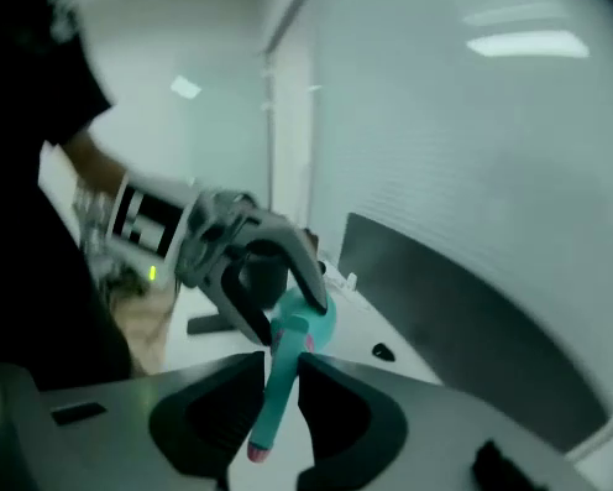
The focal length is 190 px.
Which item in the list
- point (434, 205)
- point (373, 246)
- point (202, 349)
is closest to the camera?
point (202, 349)

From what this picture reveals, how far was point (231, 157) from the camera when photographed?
148.4 centimetres

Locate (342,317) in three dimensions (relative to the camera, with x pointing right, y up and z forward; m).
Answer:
(0.117, -0.219, 0.554)

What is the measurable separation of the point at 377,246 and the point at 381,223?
7.7 centimetres

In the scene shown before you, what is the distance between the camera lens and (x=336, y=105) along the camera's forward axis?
72.8cm

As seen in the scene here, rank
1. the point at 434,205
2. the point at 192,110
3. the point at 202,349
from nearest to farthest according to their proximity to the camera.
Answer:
the point at 202,349
the point at 434,205
the point at 192,110

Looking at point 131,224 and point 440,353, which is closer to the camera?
point 131,224

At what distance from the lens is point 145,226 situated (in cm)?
10.2

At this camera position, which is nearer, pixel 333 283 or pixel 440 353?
pixel 440 353

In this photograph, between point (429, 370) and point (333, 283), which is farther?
point (333, 283)

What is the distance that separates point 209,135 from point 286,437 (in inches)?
73.68

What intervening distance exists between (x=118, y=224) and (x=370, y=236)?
631 mm

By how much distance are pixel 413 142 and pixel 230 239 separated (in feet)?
1.800

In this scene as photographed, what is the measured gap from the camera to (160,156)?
4.109 ft

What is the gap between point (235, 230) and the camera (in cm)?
13.6

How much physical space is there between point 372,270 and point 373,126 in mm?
478

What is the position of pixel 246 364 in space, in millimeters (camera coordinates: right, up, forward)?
(-29, -60, 80)

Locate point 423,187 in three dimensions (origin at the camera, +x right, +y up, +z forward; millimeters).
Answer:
(305, 153, 453)

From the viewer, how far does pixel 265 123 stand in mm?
1458

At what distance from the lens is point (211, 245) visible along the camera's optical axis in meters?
0.136

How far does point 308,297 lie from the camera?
157mm

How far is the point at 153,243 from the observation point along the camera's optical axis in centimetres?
10.6

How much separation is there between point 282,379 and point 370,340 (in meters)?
0.469
